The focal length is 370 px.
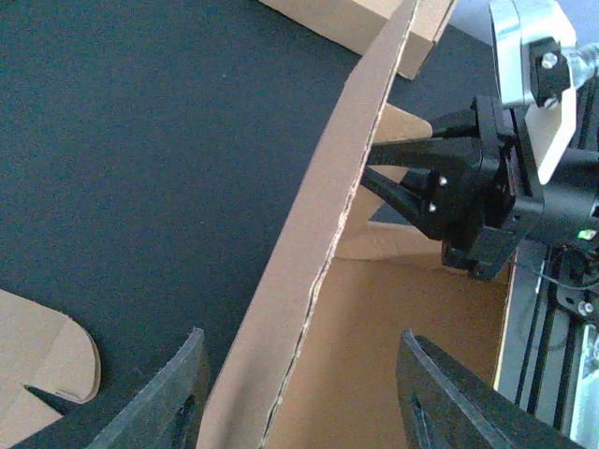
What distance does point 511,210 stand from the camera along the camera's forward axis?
168 millimetres

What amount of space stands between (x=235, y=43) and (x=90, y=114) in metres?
0.20

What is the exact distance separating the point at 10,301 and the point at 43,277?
0.098 feet

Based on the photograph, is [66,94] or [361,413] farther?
[66,94]

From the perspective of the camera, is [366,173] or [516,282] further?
[516,282]

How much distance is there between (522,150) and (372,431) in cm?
24.8

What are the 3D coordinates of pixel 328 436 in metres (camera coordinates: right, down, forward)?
(0.023, 0.178, 0.310)

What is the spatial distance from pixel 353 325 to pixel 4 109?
1.379 ft

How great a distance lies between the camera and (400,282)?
1.110 ft

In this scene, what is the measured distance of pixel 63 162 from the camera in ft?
1.22

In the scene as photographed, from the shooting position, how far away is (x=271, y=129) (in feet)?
1.41

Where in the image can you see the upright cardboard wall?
(323, 234)

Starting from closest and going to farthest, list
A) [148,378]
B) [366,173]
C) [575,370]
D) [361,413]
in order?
[148,378]
[366,173]
[361,413]
[575,370]

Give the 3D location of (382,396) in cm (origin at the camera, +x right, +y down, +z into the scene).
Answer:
(7.0, 14.5, 31.3)

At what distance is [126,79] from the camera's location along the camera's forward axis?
420 mm

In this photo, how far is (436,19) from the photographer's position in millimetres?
462

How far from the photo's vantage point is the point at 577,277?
0.42 metres

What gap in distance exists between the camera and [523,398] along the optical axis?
369 mm
